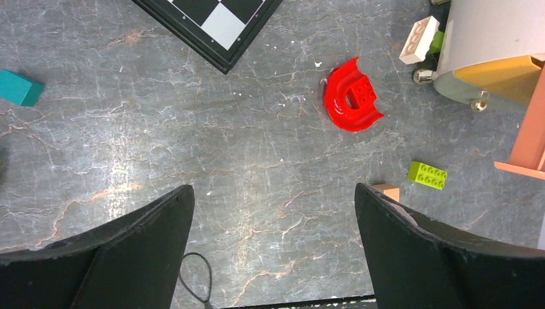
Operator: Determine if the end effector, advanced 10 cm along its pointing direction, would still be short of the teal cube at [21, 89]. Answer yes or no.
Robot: Yes
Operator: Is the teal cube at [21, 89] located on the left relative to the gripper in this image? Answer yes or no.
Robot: Yes
